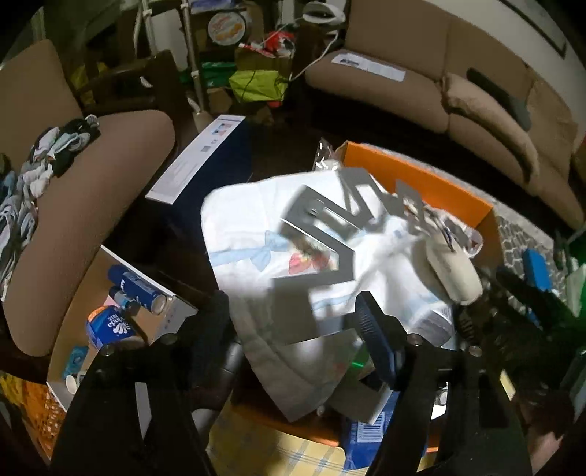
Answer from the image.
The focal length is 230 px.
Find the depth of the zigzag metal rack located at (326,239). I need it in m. Roughly 0.171 m.
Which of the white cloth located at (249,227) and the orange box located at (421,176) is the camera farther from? It would be the orange box.
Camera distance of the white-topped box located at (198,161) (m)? 0.554 m or so.
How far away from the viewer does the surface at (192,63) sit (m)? I'd say 0.659 m.
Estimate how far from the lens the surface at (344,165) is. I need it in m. 0.282 m, roughly.
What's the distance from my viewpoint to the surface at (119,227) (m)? The depth is 0.438 m.
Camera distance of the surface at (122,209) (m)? Roughly 0.412 m from the viewpoint.
